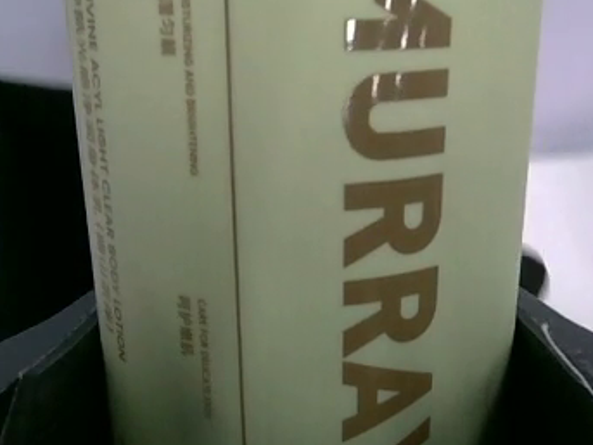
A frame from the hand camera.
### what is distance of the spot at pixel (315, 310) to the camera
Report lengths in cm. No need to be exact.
The depth is 8 cm.

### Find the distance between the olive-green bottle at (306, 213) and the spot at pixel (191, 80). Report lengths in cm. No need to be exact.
That's roughly 2 cm.

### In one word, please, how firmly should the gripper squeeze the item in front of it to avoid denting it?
Gently

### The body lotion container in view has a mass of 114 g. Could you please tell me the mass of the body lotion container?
114 g

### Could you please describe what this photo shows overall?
A pale green container with large brown lettering running down its front fills most of the view, and smaller Chinese and English text is printed to the left of a thin brown line. Dark gripper parts can be seen at the lower left and right edges. The background is blurry, with black on the left and pale grey or white areas elsewhere.

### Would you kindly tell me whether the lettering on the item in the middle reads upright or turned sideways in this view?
Turned sideways

